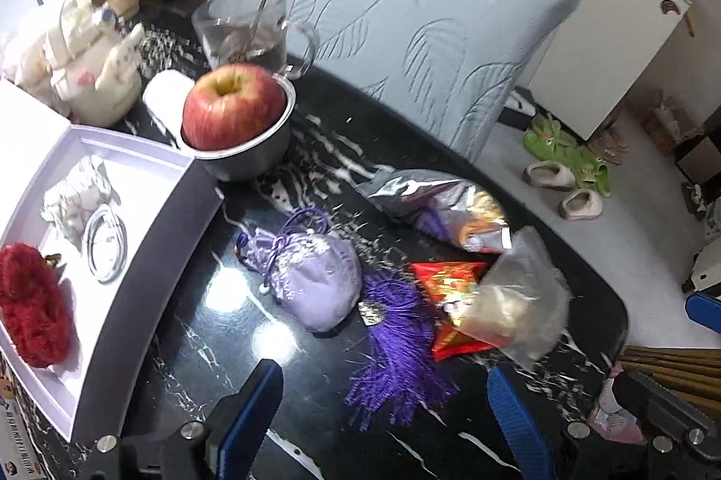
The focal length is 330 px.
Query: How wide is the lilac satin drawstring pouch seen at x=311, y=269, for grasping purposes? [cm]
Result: 6.8 centimeters
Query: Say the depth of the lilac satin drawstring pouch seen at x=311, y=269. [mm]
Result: 191 millimeters
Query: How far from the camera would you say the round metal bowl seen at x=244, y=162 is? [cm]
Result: 21.2 centimeters
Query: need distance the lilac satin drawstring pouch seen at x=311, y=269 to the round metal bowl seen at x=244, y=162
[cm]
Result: 10.1 centimeters
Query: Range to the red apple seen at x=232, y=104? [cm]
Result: 17.7 centimeters
